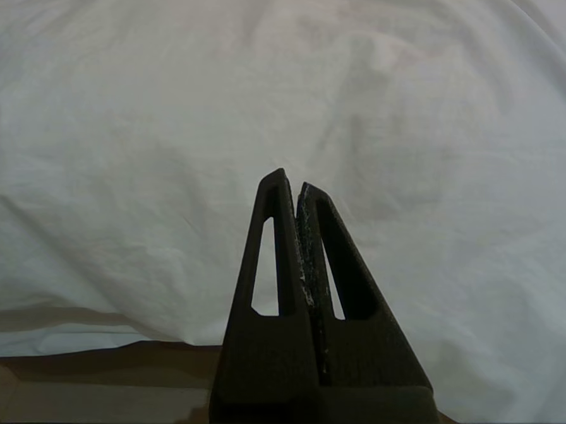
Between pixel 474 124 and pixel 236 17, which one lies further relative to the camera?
pixel 236 17

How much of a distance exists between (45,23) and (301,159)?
26.0cm

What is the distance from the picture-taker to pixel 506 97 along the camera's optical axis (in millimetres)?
305

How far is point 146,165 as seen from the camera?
0.930 feet

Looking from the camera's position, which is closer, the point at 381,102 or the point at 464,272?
the point at 464,272

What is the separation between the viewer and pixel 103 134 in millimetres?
282

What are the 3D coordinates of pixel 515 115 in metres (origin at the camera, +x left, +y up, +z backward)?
(-0.165, 0.069, -0.296)

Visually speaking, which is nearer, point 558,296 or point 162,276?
point 558,296

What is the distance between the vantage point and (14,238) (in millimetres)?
320

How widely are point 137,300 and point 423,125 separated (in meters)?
0.261

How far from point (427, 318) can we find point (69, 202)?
0.262m

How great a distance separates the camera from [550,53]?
1.115 feet

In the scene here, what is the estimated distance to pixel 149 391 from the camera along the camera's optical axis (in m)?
0.714

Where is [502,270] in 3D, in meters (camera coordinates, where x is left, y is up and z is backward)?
(-0.133, -0.036, -0.251)

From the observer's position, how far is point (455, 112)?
0.948 ft

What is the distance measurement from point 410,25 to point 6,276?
408mm

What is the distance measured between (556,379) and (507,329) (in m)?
0.041

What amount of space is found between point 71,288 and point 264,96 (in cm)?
24.3

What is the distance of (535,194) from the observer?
10.48 inches

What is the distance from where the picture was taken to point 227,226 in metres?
0.287

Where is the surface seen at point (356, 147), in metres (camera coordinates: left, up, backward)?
(-0.055, 0.047, -0.306)
